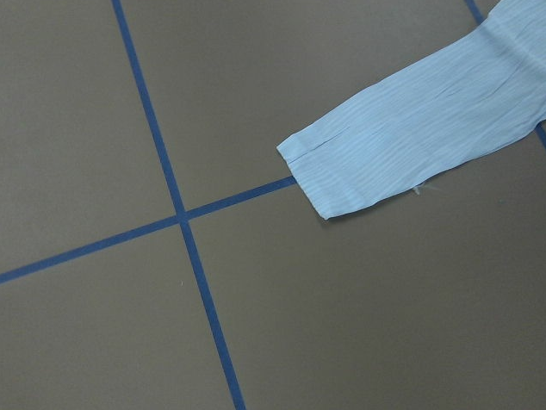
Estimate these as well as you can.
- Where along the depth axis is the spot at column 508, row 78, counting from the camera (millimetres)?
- ~410 mm
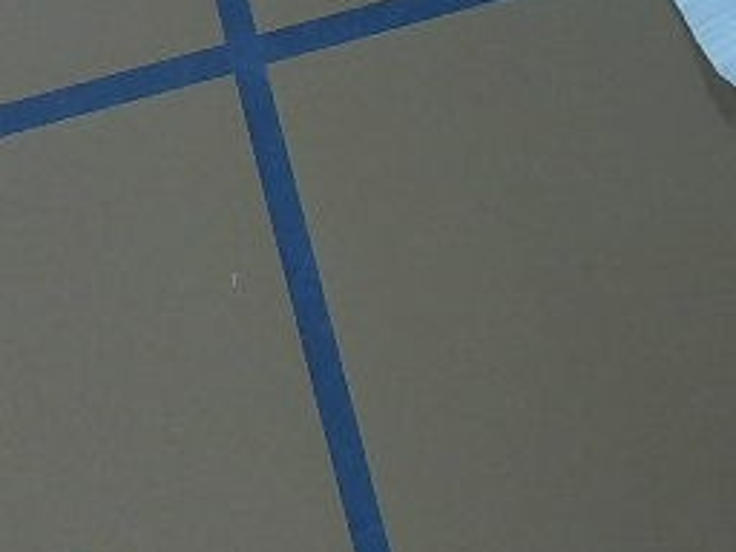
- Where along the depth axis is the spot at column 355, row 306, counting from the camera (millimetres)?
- ~414 mm
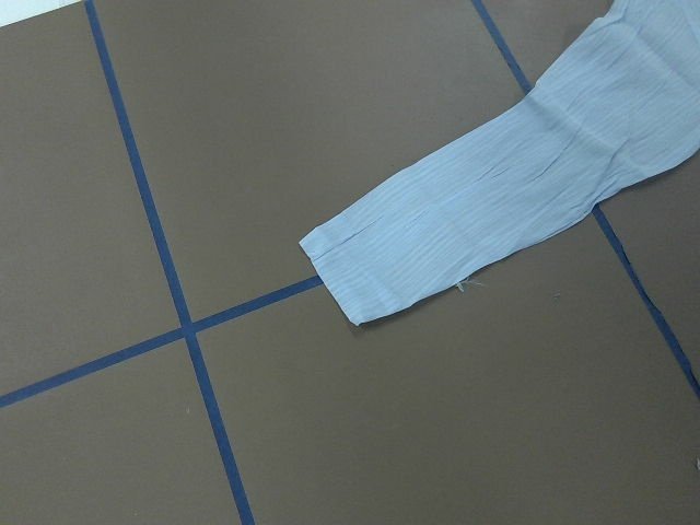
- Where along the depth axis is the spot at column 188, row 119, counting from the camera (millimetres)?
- ~524 mm
